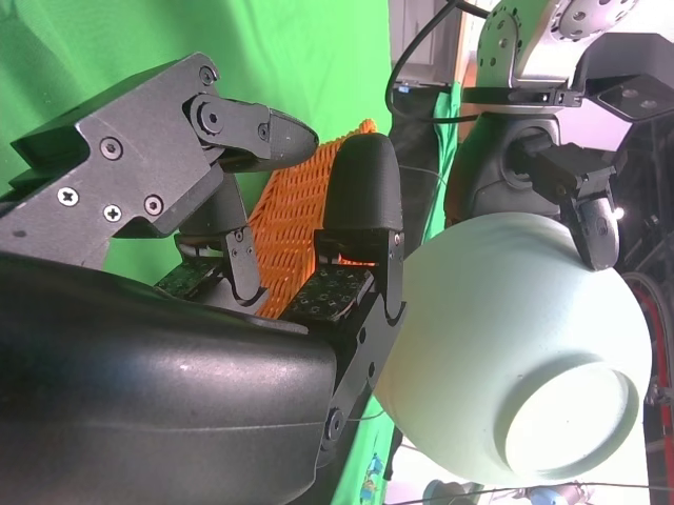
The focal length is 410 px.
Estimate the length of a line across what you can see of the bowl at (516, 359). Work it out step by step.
Actual span ≈ 16.7 cm
Edges: (489, 484), (552, 220)
Apparent span = sqrt((552 - 489)^2 + (484 - 220)^2) = 271 px
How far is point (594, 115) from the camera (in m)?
2.285
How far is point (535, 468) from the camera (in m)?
0.234
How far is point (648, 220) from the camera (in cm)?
416.0
